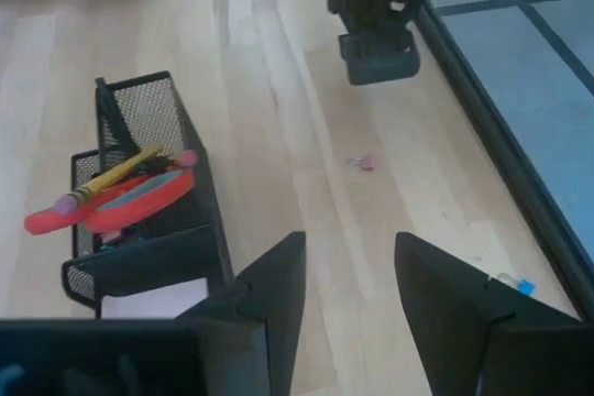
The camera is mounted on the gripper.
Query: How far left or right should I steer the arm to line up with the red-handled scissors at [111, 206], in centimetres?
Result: left: 9.7 cm
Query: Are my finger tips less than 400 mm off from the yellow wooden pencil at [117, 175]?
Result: yep
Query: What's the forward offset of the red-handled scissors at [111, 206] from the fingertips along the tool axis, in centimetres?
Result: 4.5 cm
